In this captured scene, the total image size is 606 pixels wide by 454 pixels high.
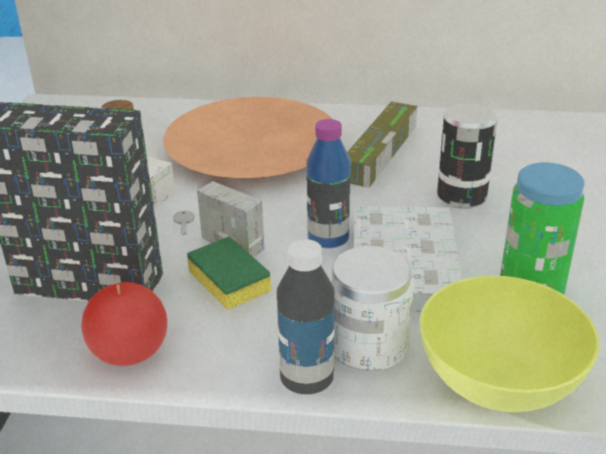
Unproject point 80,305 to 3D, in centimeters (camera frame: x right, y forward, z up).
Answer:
(-24.6, 89.4, -8.8)

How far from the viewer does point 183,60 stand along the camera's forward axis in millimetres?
1354

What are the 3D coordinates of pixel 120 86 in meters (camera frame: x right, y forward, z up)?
(-0.315, 1.394, 0.243)

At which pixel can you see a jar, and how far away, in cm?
[543,224], 81.2 cm

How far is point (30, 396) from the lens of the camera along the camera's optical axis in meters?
0.786

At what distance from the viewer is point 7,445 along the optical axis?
61.72 inches

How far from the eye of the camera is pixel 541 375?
2.577ft

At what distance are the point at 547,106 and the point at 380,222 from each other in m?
0.508

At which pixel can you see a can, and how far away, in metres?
(466, 155), 1.000 metres

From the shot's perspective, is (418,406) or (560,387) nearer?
(560,387)

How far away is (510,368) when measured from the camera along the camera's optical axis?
79.6 cm

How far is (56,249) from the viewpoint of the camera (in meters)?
0.865

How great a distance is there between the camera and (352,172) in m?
1.092

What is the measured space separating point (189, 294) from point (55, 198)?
183 millimetres

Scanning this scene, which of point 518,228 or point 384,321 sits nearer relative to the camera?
point 384,321

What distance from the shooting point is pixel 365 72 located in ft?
4.362

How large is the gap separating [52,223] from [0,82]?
7.915ft

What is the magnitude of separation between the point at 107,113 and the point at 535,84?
76.5 cm

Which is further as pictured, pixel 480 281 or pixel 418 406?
pixel 480 281
